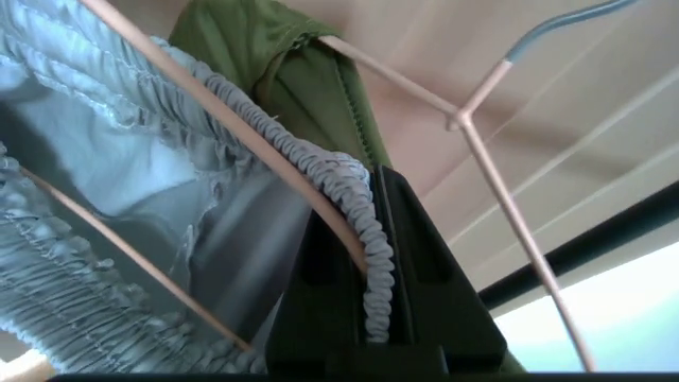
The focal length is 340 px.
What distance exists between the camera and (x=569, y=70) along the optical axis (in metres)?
0.415

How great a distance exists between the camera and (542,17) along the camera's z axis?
1.052ft

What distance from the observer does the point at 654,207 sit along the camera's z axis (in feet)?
0.755

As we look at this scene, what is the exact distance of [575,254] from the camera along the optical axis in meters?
0.284

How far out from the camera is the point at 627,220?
245 mm

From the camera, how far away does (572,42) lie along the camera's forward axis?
1.236 feet

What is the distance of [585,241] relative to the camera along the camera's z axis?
0.279 metres

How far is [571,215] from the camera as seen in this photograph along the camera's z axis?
700mm

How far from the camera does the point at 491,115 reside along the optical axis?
0.465 metres
